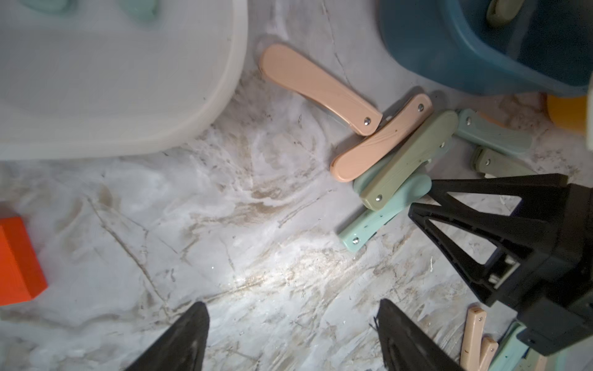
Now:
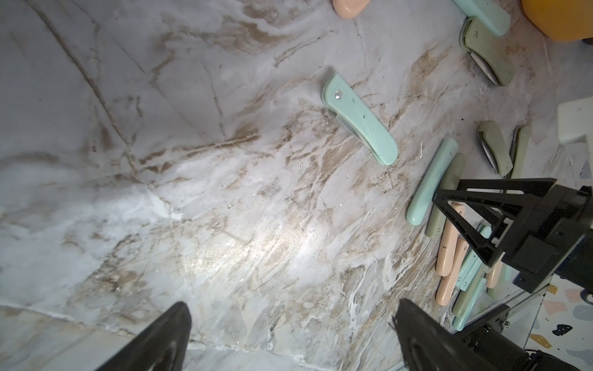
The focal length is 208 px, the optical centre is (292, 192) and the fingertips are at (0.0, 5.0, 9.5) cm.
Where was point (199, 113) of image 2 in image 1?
[217, 272]
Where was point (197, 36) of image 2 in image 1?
[215, 221]
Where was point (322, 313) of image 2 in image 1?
out of view
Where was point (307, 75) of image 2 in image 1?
[308, 228]
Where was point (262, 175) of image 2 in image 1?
[269, 307]
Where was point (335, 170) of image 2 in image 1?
[338, 294]
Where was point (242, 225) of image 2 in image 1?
[252, 346]
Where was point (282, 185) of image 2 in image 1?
[286, 313]
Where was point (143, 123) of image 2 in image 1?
[175, 285]
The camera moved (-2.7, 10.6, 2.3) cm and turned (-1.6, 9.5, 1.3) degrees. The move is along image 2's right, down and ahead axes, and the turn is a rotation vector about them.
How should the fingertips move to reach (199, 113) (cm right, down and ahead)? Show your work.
Same point in image 1: (217, 272)
Lens distortion: small
With the camera's turn undone = (217, 272) rotated by (1.6, -9.5, -1.3) degrees = (178, 273)
Disparity in y = 273 - 113 = 160 px
Pixels from centre = 273 - 192 = 81 px
Depth = (focal length * move down - pixels from centre * move ahead) / disparity = (208 * 10.6 - 81 * 2.3) / 160 = (2204.8 - 186.3) / 160 = 2018.5 / 160 = 12.6 cm
Right of the camera ~ -5.6 cm
Down from the camera ~ -4.4 cm
From the fingertips = (right, down, depth) - fingertips = (-5.6, -4.4, 12.6) - (0.0, 5.0, 9.5) = (-5.6, -9.4, 3.1) cm
Between the fingers? no
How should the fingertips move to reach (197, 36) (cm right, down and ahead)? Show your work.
Same point in image 1: (215, 221)
Lens distortion: small
With the camera's turn undone = (215, 221) rotated by (1.6, -9.5, -1.3) degrees = (174, 219)
Disparity in y = 219 - 36 = 183 px
Pixels from centre = 219 - 192 = 27 px
Depth = (focal length * move down - pixels from centre * move ahead) / disparity = (208 * 10.6 - 27 * 2.3) / 183 = (2204.8 - 62.1) / 183 = 2142.7 / 183 = 11.7 cm
Right of the camera ~ -5.4 cm
Down from the camera ~ -8.2 cm
From the fingertips = (right, down, depth) - fingertips = (-5.4, -8.2, 11.7) - (0.0, 5.0, 9.5) = (-5.4, -13.2, 2.2) cm
Between the fingers? no
